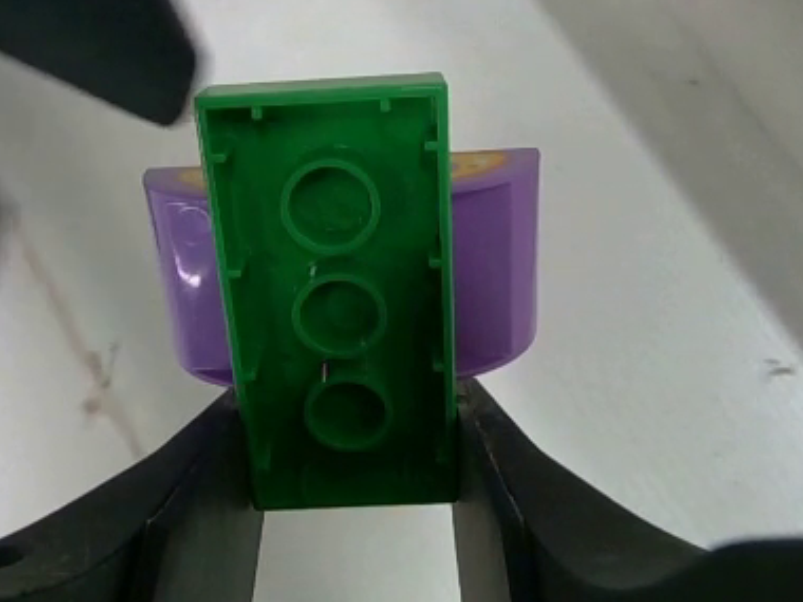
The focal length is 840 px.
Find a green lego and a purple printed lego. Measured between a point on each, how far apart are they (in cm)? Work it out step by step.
Green lego: pixel (326, 172), depth ≈ 11.2 cm
Purple printed lego: pixel (495, 182), depth ≈ 12.5 cm
Difference across the image ≈ 2.4 cm
Depth difference = 12.5 − 11.2 = 1.3 cm
Total distance = √(difference across the image² + depth difference²) = √(2.4² + 1.3²) = 2.7 cm
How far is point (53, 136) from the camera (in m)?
0.309
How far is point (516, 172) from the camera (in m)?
0.126
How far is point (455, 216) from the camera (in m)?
0.124
